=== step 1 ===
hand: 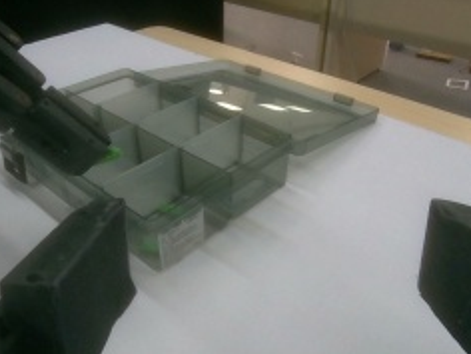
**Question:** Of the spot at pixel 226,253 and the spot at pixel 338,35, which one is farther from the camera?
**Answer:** The spot at pixel 338,35, it's more distant.

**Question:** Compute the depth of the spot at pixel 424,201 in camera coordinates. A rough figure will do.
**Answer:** Its depth is about 31 centimeters.

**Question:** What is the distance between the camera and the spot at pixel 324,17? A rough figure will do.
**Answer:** Its depth is about 175 centimeters.

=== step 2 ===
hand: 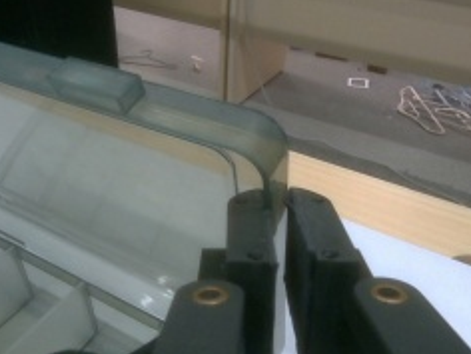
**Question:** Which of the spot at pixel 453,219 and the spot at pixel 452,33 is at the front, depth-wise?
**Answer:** The spot at pixel 453,219 is in front.

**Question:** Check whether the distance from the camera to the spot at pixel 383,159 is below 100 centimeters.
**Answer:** No.

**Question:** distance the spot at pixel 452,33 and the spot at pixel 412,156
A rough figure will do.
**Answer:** approx 47 centimeters

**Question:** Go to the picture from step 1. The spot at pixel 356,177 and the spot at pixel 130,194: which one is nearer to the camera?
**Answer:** Looks like the spot at pixel 130,194.

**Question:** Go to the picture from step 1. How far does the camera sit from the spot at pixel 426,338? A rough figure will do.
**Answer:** I'd estimate 22 centimeters.

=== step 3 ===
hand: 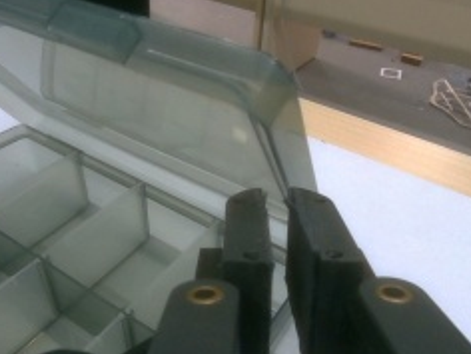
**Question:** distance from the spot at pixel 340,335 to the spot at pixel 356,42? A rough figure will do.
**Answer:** Straight line: 250 centimeters.

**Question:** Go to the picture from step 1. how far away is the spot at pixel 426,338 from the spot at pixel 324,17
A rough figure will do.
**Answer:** Just about 171 centimeters.

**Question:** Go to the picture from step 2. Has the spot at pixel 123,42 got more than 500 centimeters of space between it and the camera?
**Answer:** No.

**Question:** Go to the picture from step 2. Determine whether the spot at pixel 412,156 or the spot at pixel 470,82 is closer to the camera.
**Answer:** It's the spot at pixel 470,82.

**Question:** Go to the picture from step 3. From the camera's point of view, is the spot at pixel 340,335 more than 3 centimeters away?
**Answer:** Yes.

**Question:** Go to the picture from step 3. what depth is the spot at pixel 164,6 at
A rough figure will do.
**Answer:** 257 centimeters or so.

